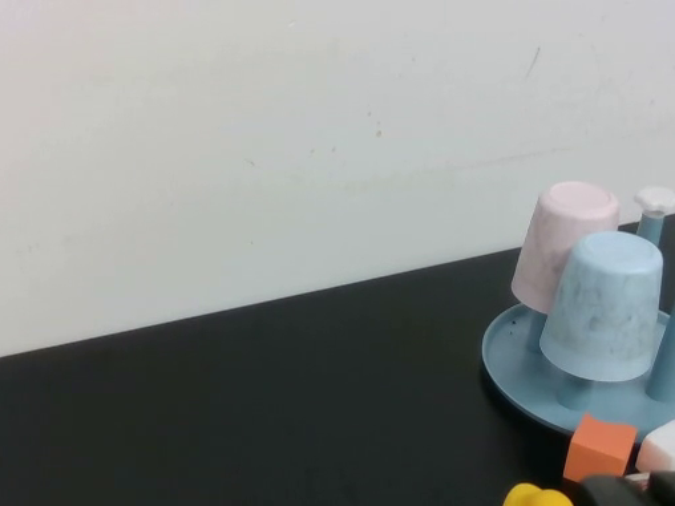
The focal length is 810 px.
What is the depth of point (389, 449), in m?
0.572
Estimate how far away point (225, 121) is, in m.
0.633
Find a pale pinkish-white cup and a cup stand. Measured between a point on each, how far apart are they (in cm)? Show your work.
Pale pinkish-white cup: at (576, 209), depth ≈ 58.2 cm
Cup stand: at (522, 375), depth ≈ 64.6 cm
Offset in the image plane ≈ 12.5 cm
Depth offset = 64.6 - 58.2 = 6.4 cm
Straight-line distance = sqrt(offset in the image plane^2 + depth offset^2) = sqrt(12.5^2 + 6.4^2) = 14.0 cm
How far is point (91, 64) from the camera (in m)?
0.567
